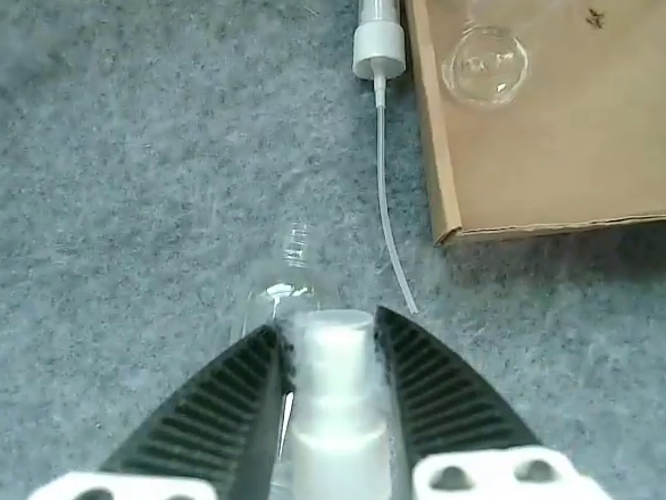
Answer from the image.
1. How far is the bare bottle at [277, 296] away from point [649, 311]? Roughly is fine.
Approximately 154 millimetres.
2. What's the distance between point [489, 401] and point [304, 431]? Roughly is fine.
Approximately 46 millimetres.
3. Please estimate how far point [333, 331] lies from point [140, 3]. Roughly is fine.
Approximately 202 millimetres.
4. Please determine how far apart point [575, 381] and point [179, 196] are. Roughly is fine.
Approximately 186 millimetres.
5. Are the camera and the bare bottle at [277, 296] separated by more than 330 millimetres?
No.
6. For my depth test, please say which of point [179, 196] and point [333, 331] is the farther object.
Point [179, 196].
7. What's the distance to point [489, 401] from the camera position? Roughly is fine.
Approximately 96 millimetres.
8. What's the z-distance of point [575, 381] from the camera? Roughly is fine.
Approximately 210 millimetres.
